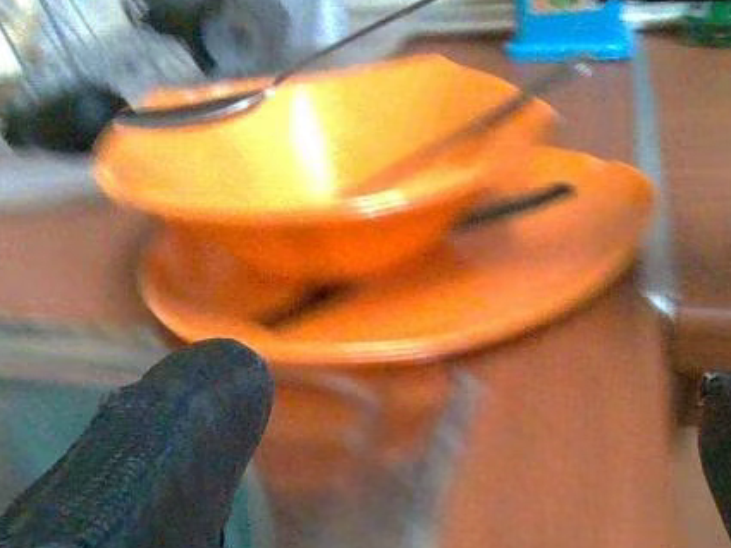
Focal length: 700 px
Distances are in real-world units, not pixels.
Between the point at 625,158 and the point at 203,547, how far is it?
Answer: 37.1 cm
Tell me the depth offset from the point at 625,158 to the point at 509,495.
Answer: -19.9 cm
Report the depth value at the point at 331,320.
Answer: 26.8 cm
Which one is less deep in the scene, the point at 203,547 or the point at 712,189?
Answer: The point at 203,547
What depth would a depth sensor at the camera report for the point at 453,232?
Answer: 32.6 cm
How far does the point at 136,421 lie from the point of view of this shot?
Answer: 7.3 cm
